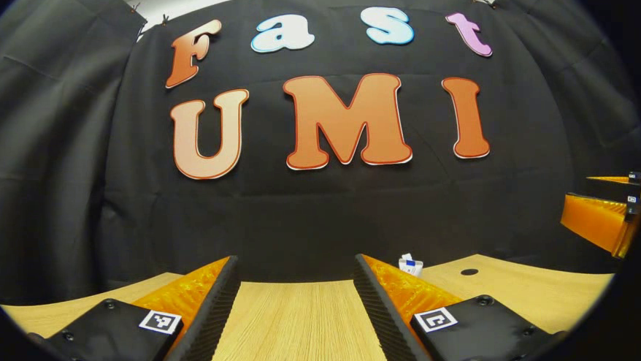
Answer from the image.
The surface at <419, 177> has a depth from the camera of sixty-eight centimetres.
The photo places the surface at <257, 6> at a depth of seventy-five centimetres.
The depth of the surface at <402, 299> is nine centimetres.
